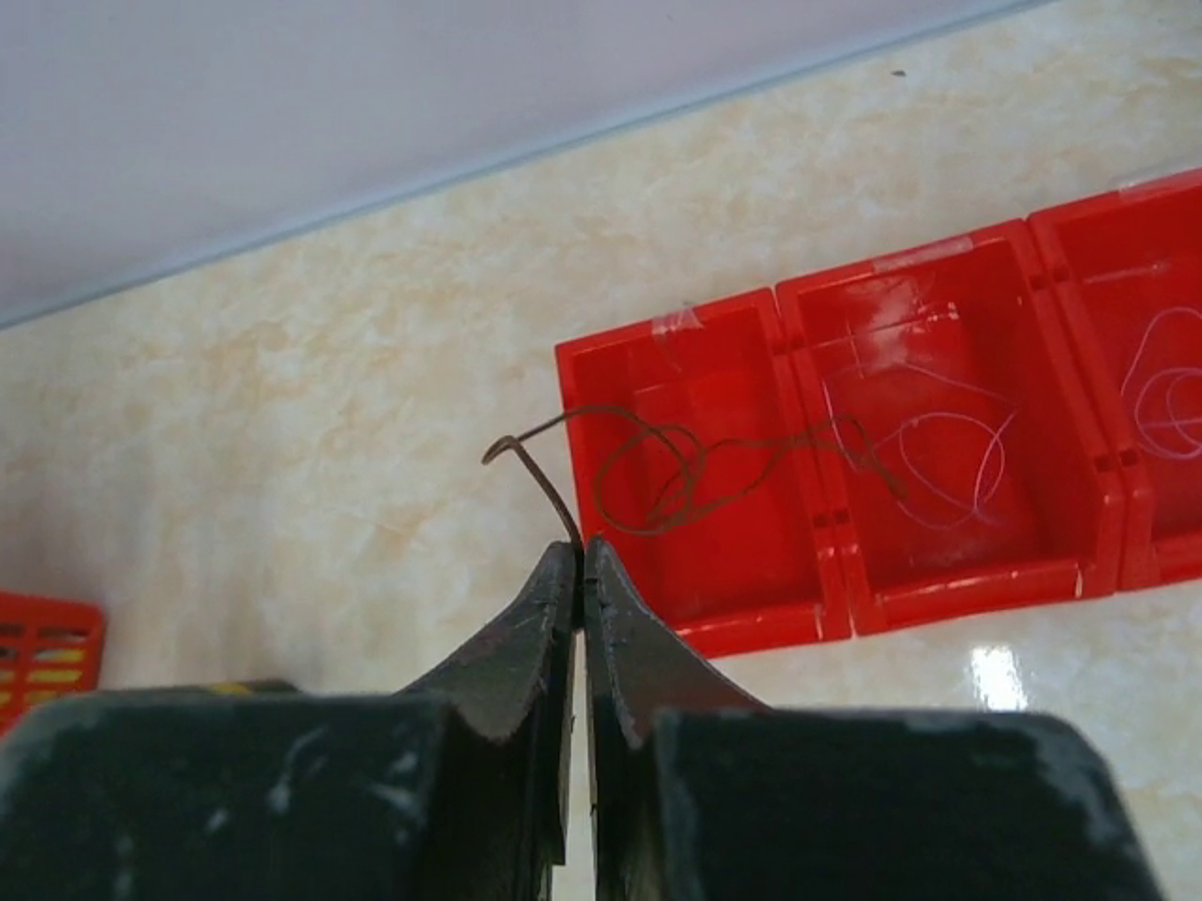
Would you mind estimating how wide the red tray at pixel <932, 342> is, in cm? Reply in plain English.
The width of the red tray at pixel <932, 342> is 11.7 centimeters.
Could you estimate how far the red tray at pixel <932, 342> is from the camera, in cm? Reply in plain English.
The range from the camera to the red tray at pixel <932, 342> is 41.9 centimeters.
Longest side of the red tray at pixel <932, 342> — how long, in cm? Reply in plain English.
Along its longest axis, the red tray at pixel <932, 342> measures 17.8 centimeters.
